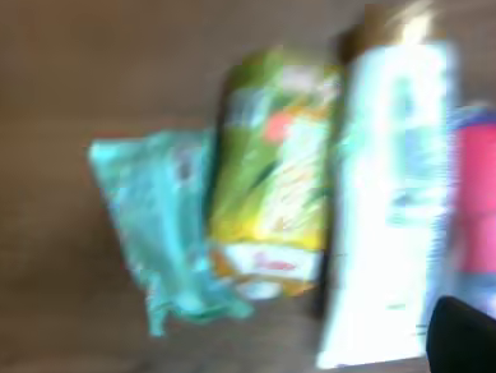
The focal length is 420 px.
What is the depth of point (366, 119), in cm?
23.5
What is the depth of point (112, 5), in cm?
28.7
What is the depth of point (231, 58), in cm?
27.8
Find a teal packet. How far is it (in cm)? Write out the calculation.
Pixel: (152, 170)
Endpoints: (149, 137), (189, 320)
Span in pixels = √((189 - 149)² + (320 - 137)²) = 187 px
Actual span ≈ 11.8 cm
Depth = focal length · actual span / span in pixels = 420 · 11.8 / 187 = 26.5 cm
